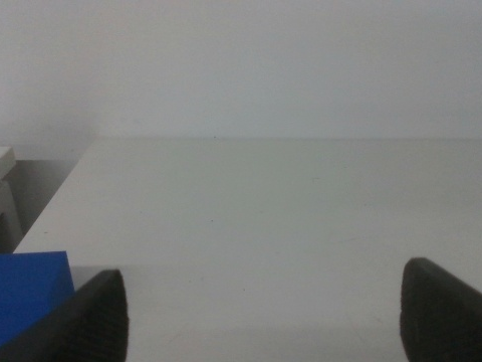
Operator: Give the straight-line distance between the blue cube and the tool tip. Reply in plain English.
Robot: That's about 24.2cm.
